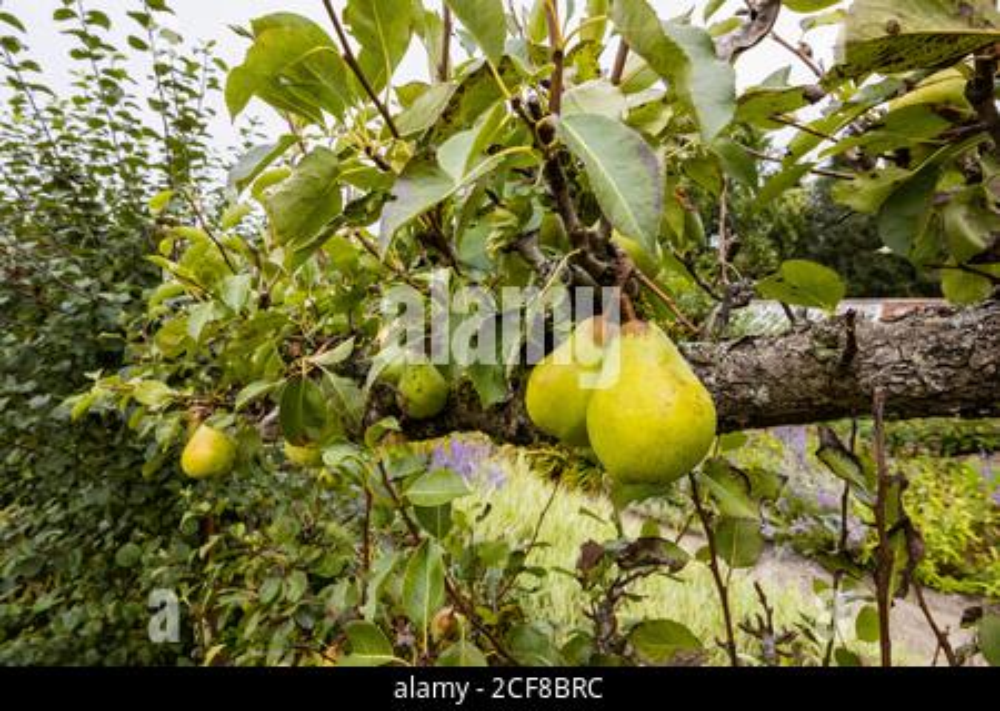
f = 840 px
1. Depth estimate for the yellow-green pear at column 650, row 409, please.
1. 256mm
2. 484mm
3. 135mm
2
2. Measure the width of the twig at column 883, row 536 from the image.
5mm.
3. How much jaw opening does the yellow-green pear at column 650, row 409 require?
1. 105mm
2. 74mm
2
